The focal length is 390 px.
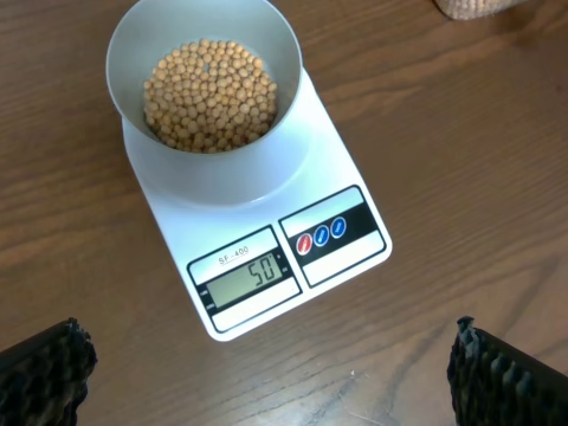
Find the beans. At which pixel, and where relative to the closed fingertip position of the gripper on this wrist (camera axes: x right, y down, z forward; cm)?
[208, 96], offset (-4.9, -11.6, 17.4)

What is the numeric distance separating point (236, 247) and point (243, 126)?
3.40 inches

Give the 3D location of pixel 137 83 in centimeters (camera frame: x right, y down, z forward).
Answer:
(-9.9, -8.8, 25.7)

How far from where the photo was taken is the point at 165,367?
0.906ft

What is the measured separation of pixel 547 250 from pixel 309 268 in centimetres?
20.7

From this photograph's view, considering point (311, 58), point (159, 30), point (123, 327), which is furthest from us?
point (311, 58)

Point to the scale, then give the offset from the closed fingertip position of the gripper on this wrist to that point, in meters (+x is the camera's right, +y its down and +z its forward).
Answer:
(348, 256), offset (0.052, -0.001, 0.196)

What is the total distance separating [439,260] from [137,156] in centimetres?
24.6

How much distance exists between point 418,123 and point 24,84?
13.05 inches

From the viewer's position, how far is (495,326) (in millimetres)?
309

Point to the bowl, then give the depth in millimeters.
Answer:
[246, 178], 268 millimeters

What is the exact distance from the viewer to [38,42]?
12.39 inches

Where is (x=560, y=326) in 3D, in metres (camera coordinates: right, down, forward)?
(0.224, 0.092, 0.315)

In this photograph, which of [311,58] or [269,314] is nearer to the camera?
[269,314]

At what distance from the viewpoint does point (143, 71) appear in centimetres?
26.1

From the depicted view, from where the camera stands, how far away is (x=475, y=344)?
9.1cm

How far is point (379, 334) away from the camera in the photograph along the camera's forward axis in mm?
297

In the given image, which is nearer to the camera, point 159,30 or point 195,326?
point 159,30

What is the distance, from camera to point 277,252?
0.282 meters

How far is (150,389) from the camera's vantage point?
272mm
